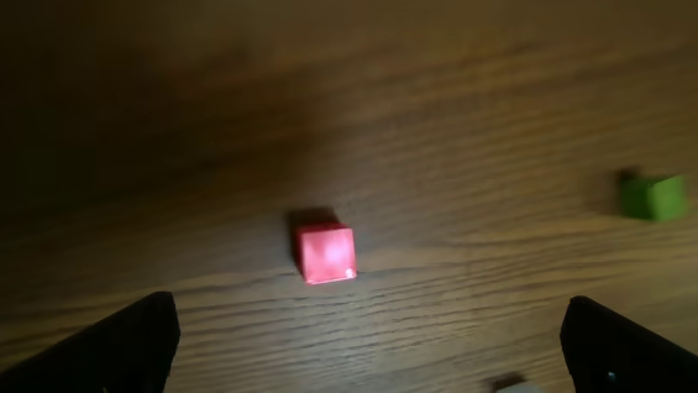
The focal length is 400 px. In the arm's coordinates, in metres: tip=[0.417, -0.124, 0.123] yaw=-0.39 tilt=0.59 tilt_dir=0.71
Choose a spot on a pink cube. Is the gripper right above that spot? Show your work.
Pink cube: pixel (324, 252)
Going straight down, the gripper lands at: (307, 253)
Offset right in the picture ≈ 0.009 m
Offset up in the picture ≈ 0.000 m
Picture right, in the arm's axes = (cos(yaw), sin(yaw)) = (cos(-0.39), sin(-0.39)) = (0.925, -0.380)
Picture up, in the arm's axes = (-sin(yaw), cos(yaw)) = (0.380, 0.925)
Move = offset right × picture right + offset up × picture up = 0.009 × (0.925, -0.380) + 0.000 × (0.380, 0.925) = (0.008, -0.003) m
Target = tip + move = (0.417, -0.124) + (0.008, -0.003) = (0.425, -0.127) m
Distance to move = √(0.008² + (-0.003)²) = 0.009 m
Lined up (within 0.02 m)? 0.009 < 0.02, so yes
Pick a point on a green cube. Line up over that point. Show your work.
Green cube: pixel (651, 195)
Going straight down, the gripper lands at: (307, 253)
Offset right in the picture ≈ 0.229 m
Offset up in the picture ≈ 0.036 m
Picture right, in the arm's axes = (cos(yaw), sin(yaw)) = (cos(-0.39), sin(-0.39)) = (0.925, -0.380)
Picture up, in the arm's axes = (-sin(yaw), cos(yaw)) = (0.380, 0.925)
Move = offset right × picture right + offset up × picture up = 0.229 × (0.925, -0.380) + 0.036 × (0.380, 0.925) = (0.226, -0.054) m
Target = tip + move = (0.417, -0.124) + (0.226, -0.054) = (0.643, -0.178) m
Distance to move = √(0.226² + (-0.054)²) = 0.232 m
Lined up already (within 0.02 m)? 0.232 ≥ 0.02, so no
